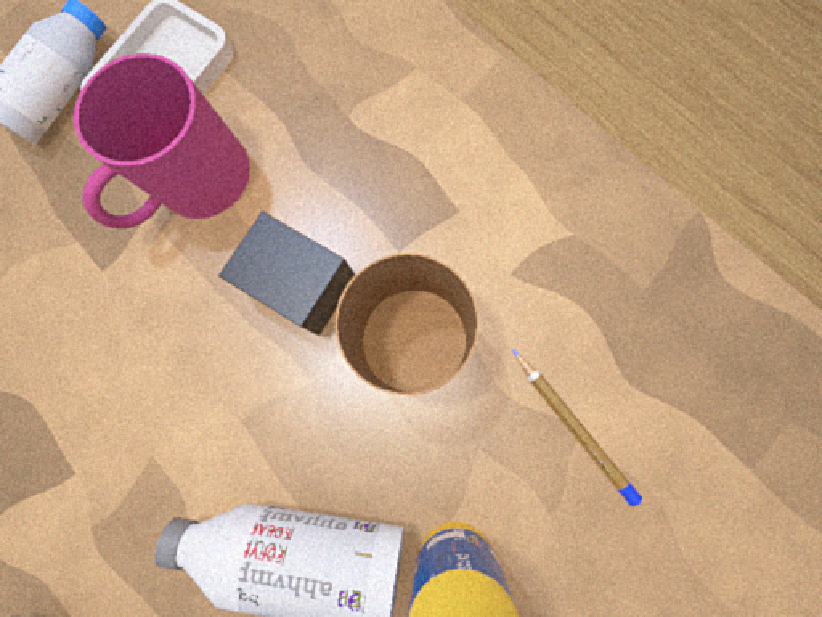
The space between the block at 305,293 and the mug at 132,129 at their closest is 0.051 m.
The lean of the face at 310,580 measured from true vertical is 84°.
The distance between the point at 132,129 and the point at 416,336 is 0.268 m.
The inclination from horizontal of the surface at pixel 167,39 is 0°.
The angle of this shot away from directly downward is 11°.
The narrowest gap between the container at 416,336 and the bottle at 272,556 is 0.085 m.
